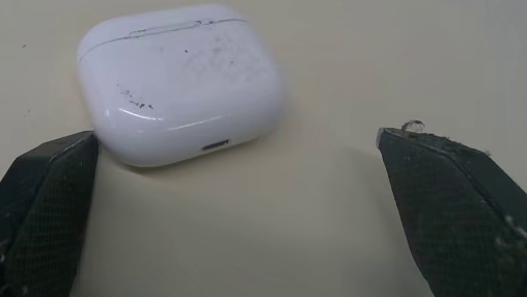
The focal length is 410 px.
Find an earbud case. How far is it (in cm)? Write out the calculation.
Pixel: (181, 83)
Endpoints: (87, 107), (268, 54)
Size in the image = sqrt((268 - 87)**2 + (107 - 54)**2) = 189 px
Real size ~ 4.8 cm
Distance = focal length * real size / size in the image = 410 * 4.8 / 189 = 10.4 cm
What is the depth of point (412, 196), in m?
0.08
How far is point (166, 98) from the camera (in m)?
0.10
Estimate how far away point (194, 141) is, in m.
0.10
